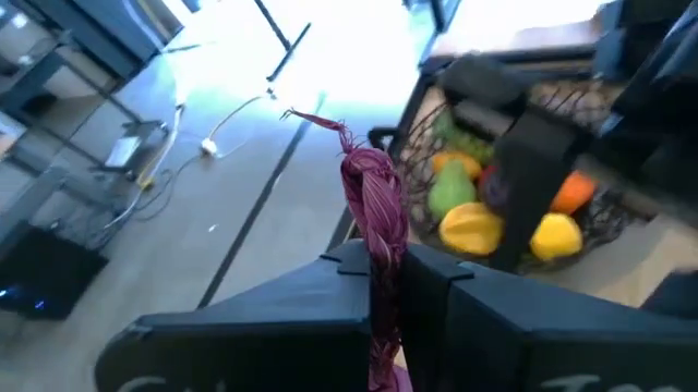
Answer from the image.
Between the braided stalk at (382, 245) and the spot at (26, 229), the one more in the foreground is the braided stalk at (382, 245).
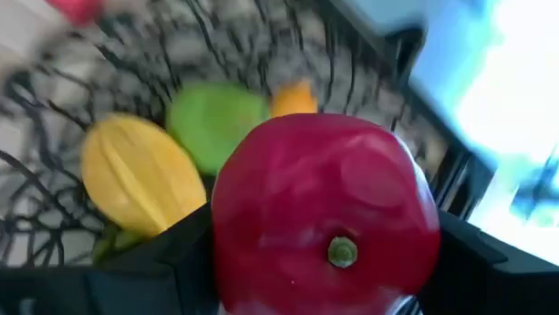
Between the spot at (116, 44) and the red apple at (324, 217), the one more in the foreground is the red apple at (324, 217).
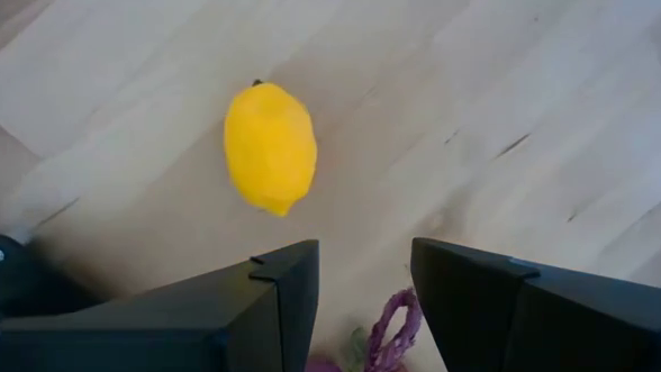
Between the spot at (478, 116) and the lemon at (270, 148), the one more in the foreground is the lemon at (270, 148).
